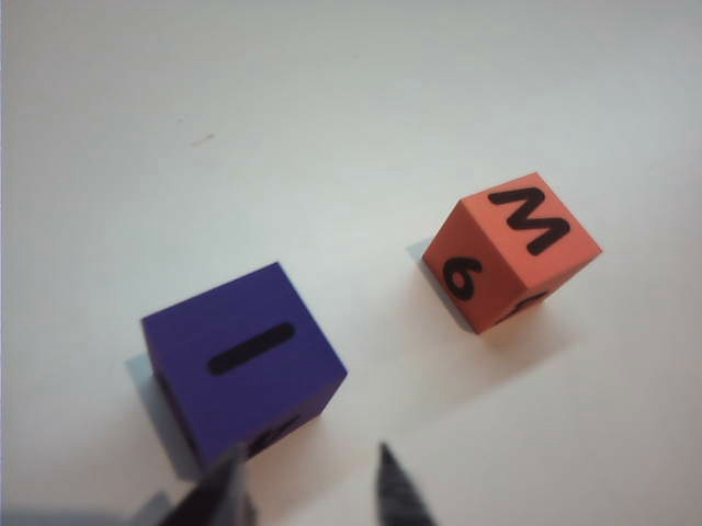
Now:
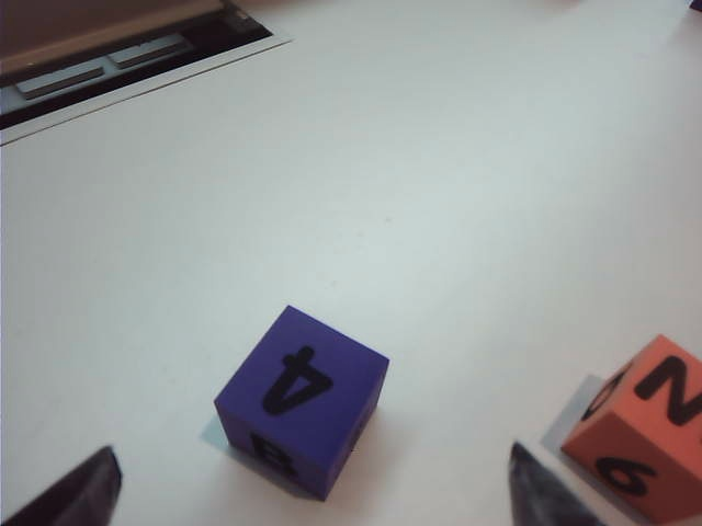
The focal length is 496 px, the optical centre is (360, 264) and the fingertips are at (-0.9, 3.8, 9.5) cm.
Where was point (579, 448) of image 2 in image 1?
[434, 255]
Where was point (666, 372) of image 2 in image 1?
[523, 194]
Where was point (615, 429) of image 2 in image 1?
[460, 221]
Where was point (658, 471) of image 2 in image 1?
[483, 265]
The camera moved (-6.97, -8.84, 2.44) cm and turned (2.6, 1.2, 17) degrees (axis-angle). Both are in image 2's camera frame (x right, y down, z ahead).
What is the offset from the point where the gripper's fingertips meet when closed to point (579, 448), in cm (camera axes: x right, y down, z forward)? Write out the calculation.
Same point in image 1: (434, 255)
Lens distortion: small
Without the rotation = (434, 255) rotated by (-2.6, -1.2, -17) degrees = (421, 258)
Disparity in y = 258 - 448 = -190 px
Pixels from centre = 258 - 264 = -6 px
Depth = (focal length · move down - pixels from centre · move ahead) / disparity = (496 · (-8.84) - (-6) · 2.44) / (-190) = (-4384.64 - (-14.64)) / (-190) = -4370 / (-190) = 23.0 cm
Right of the camera = (x - centre x) · depth / focal length = (579 - 360) · 23.0 / 496 = 10.2 cm
Down from the camera = (y - centre y) · depth / focal length = (448 - 264) · 23.0 / 496 = 8.5 cm
From the fingertips = (right, down, depth) - fingertips = (10.2, 8.5, 23.0) - (-0.9, 3.8, 9.5) = (11.1, 4.7, 13.5) cm
Between the fingers? no
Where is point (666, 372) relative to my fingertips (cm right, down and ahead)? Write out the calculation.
Same point in image 1: (523, 194)
Lens distortion: small
Without the rotation = (523, 194) rotated by (-2.6, -1.2, -17) degrees = (487, 174)
Disparity in y = 174 - 372 = -198 px
Pixels from centre = 174 - 264 = -90 px
Depth = (focal length · move down - pixels from centre · move ahead) / disparity = (496 · (-8.84) - (-90) · 2.44) / (-198) = (-4384.64 - (-219.6)) / (-198) = -4165.04 / (-198) = 21.0 cm
Right of the camera ≈ 12.8 cm
Down from the camera ≈ 4.5 cm
From the fingertips = (right, down, depth) - fingertips = (12.8, 4.5, 21.0) - (-0.9, 3.8, 9.5) = (13.7, 0.7, 11.5) cm
Between the fingers? no
